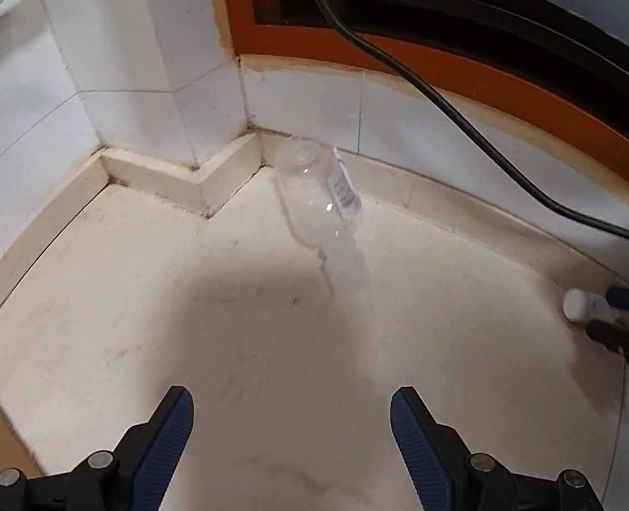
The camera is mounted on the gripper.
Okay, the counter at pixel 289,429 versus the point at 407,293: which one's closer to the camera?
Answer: the counter at pixel 289,429
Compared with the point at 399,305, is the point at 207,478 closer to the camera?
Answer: yep
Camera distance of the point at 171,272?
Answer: 258 mm
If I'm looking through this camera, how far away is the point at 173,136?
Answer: 259 mm
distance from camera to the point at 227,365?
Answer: 210 mm
